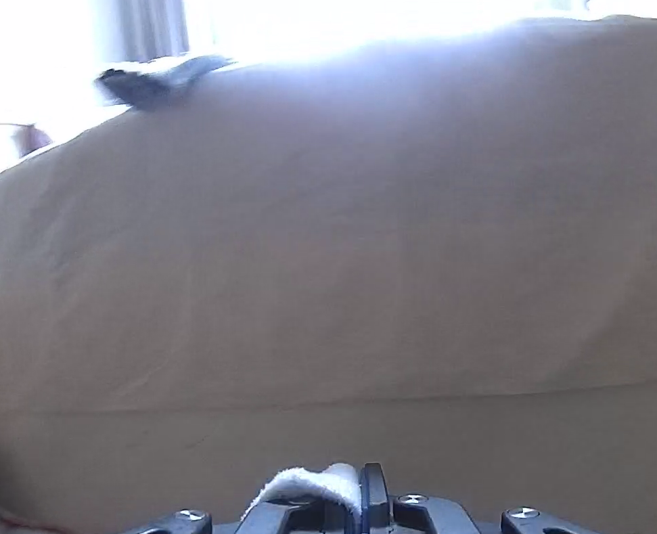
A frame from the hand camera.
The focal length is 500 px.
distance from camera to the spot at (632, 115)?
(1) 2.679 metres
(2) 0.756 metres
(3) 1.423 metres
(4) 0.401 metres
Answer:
4
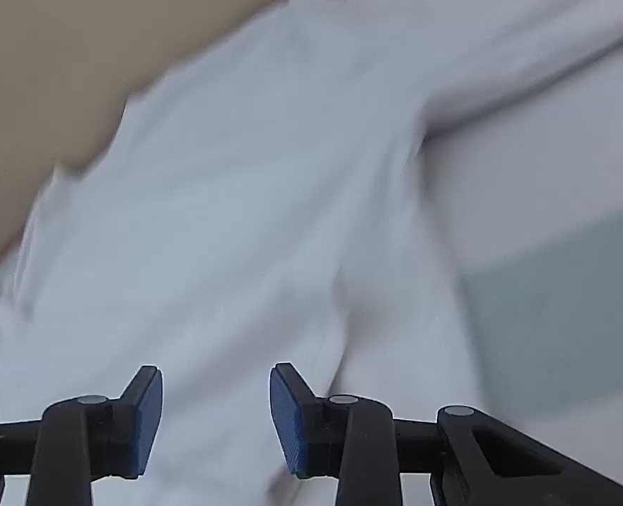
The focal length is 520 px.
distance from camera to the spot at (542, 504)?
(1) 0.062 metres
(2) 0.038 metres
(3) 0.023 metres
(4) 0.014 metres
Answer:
1
